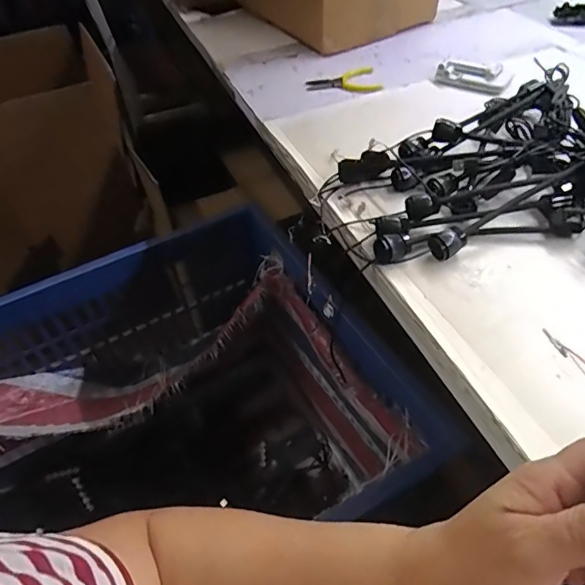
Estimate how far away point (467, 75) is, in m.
0.747
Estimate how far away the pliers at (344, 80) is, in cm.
80.3
